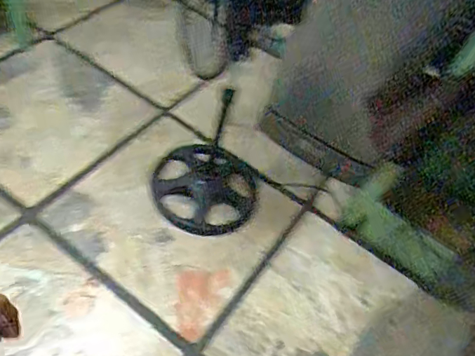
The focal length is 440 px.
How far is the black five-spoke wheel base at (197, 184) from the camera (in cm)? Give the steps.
Edge pixels: (150, 189), (257, 189)
Real size ≈ 39.0 cm
Size in pixels = 257 − 150 = 107 px
Depth = focal length × real size / size in pixels = 440 × 39.0 / 107 = 160.4 cm
